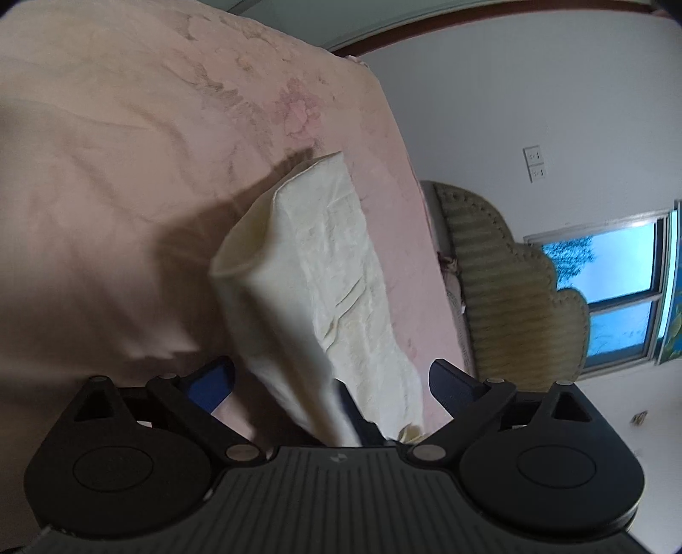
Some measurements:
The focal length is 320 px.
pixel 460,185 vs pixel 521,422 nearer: Pixel 521,422.
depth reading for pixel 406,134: 132.0 cm.
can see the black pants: No.
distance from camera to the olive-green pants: Olive-green pants not visible.
